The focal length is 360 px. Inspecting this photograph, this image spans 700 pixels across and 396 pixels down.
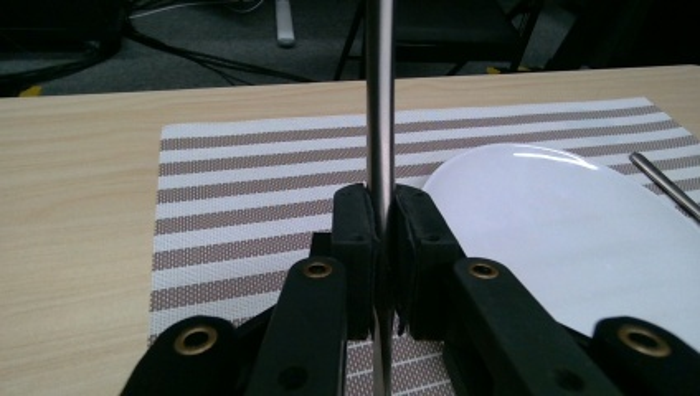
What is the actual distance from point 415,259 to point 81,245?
19.6 cm

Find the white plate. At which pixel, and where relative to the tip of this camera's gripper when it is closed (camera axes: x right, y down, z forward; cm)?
[563, 231], offset (12.9, 1.6, 11.8)

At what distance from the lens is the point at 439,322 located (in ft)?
0.271

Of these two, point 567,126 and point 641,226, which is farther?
point 567,126

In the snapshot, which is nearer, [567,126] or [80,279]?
[80,279]

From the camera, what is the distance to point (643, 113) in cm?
34.3

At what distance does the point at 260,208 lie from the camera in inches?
8.69

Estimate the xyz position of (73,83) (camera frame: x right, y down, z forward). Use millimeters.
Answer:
(-938, -389, 1209)

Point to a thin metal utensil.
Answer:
[377, 108]

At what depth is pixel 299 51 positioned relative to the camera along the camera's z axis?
1.491m

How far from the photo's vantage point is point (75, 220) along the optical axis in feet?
0.660

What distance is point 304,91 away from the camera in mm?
301

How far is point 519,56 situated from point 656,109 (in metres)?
0.647

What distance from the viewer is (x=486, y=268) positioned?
0.074 meters

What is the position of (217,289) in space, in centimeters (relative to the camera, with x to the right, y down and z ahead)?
(-6.8, 4.8, 18.6)

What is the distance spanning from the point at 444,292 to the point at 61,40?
168.7cm

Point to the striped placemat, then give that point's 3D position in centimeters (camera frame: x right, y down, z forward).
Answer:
(250,188), at (-6.3, -0.5, 22.9)

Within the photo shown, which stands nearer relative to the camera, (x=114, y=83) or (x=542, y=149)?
(x=542, y=149)

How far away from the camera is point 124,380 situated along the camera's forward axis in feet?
0.511

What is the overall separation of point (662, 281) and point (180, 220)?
0.291 meters
